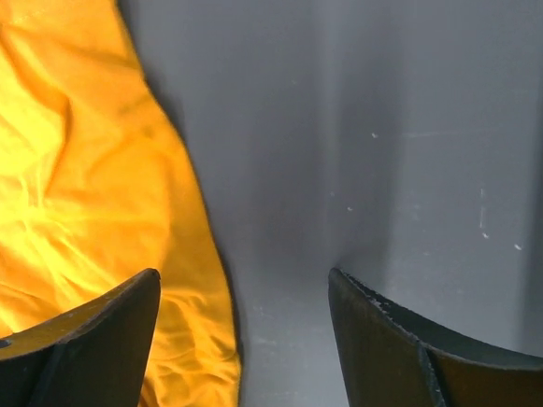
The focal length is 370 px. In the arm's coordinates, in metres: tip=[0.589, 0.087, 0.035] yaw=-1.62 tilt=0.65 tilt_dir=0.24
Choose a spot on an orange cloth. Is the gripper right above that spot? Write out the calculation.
Orange cloth: pixel (77, 195)
Going straight down, the gripper lands at: (246, 271)
Gap right in the picture ≈ -0.074 m
Gap up in the picture ≈ 0.029 m
Picture right, in the arm's axes = (cos(yaw), sin(yaw)) = (cos(-1.62), sin(-1.62)) = (-0.049, -0.999)
Picture up, in the arm's axes = (-sin(yaw), cos(yaw)) = (0.999, -0.049)
Move = gap right * picture right + gap up * picture up = -0.074 * (-0.049, -0.999) + 0.029 * (0.999, -0.049) = (0.033, 0.073) m
Target = tip + move = (0.589, 0.087) + (0.033, 0.073) = (0.622, 0.160) m
Distance to move = sqrt(0.033^2 + 0.073^2) = 0.080 m
Lined up (within 0.02 m)? 0.080 >= 0.02, so no
